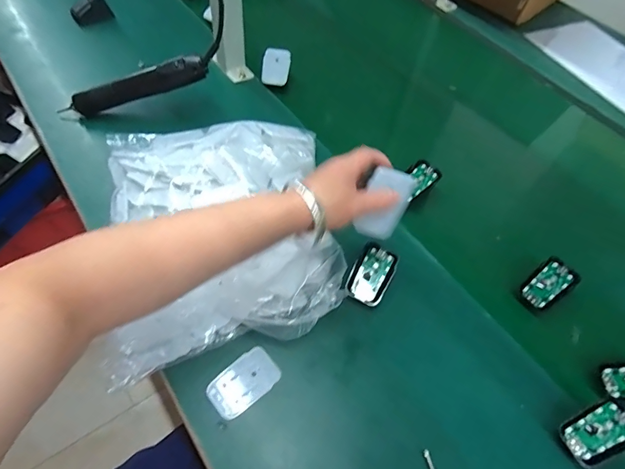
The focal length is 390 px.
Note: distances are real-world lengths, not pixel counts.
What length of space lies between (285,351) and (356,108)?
3.300ft

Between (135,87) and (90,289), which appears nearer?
(90,289)

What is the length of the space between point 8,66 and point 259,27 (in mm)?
1376

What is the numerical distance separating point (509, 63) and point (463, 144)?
0.252 meters

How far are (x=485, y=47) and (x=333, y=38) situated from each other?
1.533ft

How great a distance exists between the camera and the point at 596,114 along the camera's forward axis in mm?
747

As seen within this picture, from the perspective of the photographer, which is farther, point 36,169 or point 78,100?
point 36,169

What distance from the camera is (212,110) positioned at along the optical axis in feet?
2.223

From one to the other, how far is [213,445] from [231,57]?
584 millimetres

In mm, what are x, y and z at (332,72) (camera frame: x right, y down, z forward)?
(67, -537, 1283)

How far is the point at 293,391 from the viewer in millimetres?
405

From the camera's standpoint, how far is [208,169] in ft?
1.576

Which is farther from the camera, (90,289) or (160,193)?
(160,193)

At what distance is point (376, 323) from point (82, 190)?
16.81 inches

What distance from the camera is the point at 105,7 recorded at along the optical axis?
0.721 m

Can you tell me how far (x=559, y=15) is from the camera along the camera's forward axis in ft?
3.078

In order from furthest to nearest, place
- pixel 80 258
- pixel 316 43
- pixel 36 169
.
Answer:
1. pixel 316 43
2. pixel 36 169
3. pixel 80 258

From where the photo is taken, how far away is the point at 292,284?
452 millimetres

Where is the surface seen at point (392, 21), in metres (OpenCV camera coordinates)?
(0.221, -0.592, 1.077)

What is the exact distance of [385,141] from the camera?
4.017ft

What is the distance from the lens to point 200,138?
53.0 centimetres

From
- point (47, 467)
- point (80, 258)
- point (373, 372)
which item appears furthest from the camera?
point (47, 467)

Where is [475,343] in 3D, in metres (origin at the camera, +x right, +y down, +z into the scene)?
(0.193, 0.129, 0.458)
